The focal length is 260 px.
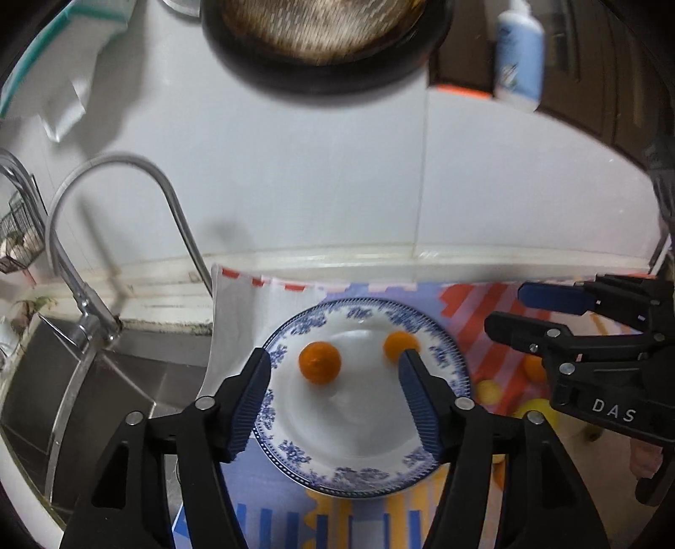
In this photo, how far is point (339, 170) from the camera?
0.812 feet

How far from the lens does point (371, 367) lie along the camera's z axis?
0.253 m

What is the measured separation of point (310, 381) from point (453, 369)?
0.141 meters

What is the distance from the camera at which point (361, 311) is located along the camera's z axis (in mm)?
299

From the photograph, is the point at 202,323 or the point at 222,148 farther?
the point at 202,323

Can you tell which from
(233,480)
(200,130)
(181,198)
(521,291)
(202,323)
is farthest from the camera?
(202,323)

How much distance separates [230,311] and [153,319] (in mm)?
192

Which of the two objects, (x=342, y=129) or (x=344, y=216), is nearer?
(x=342, y=129)

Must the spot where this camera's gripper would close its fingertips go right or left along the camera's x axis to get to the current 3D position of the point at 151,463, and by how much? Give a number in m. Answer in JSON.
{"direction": "left", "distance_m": 0.052}

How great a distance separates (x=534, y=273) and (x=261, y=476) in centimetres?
42.8

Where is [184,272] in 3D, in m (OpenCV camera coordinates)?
(-0.218, -0.021, 0.334)

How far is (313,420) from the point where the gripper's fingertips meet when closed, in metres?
0.122

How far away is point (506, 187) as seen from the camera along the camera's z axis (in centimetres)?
24.2

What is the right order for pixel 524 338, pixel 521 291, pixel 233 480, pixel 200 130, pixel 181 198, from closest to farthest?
pixel 524 338 → pixel 521 291 → pixel 233 480 → pixel 200 130 → pixel 181 198

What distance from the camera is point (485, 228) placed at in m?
0.283

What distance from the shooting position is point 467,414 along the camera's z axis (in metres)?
0.067

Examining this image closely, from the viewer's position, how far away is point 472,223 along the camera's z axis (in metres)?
0.280

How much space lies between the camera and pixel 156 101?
0.177m

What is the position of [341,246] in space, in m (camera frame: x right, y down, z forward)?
(0.009, -0.049, 0.314)

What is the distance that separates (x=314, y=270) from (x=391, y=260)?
0.316 ft

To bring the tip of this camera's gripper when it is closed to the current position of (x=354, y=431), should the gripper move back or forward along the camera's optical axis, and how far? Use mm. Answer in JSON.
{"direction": "forward", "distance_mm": 74}

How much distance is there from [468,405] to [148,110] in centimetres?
36.5

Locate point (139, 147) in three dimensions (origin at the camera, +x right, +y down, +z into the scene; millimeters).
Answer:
(-235, -168, 212)

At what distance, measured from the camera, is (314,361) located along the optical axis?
22.6 cm

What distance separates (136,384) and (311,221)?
32.4cm

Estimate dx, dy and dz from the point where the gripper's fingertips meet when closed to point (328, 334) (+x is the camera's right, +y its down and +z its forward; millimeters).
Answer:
(-7, 17, 153)

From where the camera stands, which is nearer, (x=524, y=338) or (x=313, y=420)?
(x=524, y=338)
